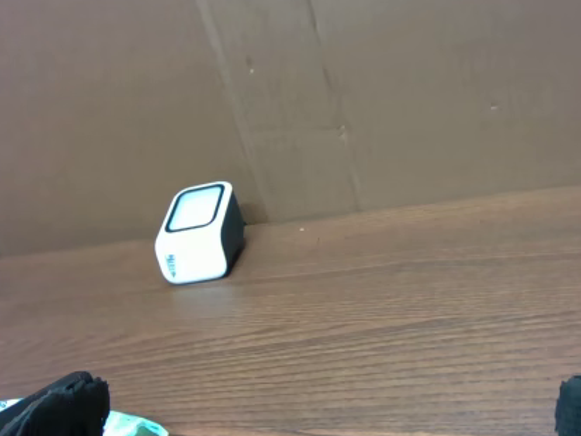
- pixel column 21, row 6 range from camera: 27.2 inches
- pixel column 182, row 107/pixel column 539, row 58 farther from lens: pixel column 182, row 107
- depth order pixel column 172, row 65 vs pixel column 56, row 173 - farther: pixel column 56, row 173
- sensor-to-pixel column 424, row 200 distance: 24.3 inches
- measured distance pixel column 21, row 6 to pixel column 539, row 58: 27.4 inches
- pixel column 335, row 404 camera range: 13.2 inches
- d(pixel column 182, row 107, pixel column 56, row 173): 11.6 inches
